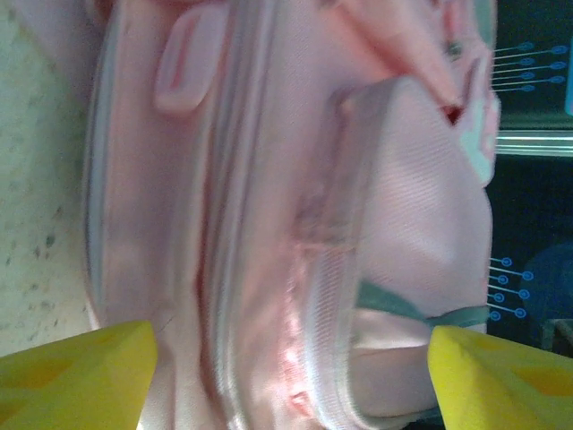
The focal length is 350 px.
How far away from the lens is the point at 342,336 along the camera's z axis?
0.110m

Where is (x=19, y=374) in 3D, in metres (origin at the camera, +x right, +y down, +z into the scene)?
(-0.052, 0.031, 0.067)

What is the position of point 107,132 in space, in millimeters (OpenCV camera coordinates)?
(-56, -26, 109)

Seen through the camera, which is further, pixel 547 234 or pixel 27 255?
pixel 547 234

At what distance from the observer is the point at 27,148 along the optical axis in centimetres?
13.3

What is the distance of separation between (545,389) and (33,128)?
178mm

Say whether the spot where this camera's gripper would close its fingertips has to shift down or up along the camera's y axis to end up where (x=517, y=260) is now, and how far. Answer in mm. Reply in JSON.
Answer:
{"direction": "down", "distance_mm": 57}

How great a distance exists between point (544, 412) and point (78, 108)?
0.570 ft

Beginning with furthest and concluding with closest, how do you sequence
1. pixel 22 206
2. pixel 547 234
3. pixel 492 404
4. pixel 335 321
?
pixel 547 234 → pixel 22 206 → pixel 335 321 → pixel 492 404

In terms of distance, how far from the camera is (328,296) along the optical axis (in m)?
0.112

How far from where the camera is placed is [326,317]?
11.2 cm

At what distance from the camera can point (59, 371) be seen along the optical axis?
0.225ft

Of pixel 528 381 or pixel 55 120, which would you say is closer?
pixel 528 381

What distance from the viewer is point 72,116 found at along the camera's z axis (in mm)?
144

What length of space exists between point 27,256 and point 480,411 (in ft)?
0.528

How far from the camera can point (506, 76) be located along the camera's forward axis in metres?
0.577

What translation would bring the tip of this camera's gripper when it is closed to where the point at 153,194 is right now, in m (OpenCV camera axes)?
(-0.045, -0.041, 0.023)

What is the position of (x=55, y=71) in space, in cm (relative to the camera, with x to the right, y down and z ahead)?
(-9.1, -5.7, 13.7)

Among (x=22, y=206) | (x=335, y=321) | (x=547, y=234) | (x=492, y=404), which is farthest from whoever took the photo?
(x=547, y=234)

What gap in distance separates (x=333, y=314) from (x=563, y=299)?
0.731 meters

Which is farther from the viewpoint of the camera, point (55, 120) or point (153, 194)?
point (55, 120)

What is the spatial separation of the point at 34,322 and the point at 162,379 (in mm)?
72

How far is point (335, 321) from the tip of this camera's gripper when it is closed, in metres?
0.023

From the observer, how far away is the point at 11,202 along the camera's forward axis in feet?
0.433

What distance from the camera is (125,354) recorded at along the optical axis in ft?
0.260

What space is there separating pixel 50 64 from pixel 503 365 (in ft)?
0.574

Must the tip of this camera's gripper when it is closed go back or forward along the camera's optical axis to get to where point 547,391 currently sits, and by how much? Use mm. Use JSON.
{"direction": "back", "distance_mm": 23}
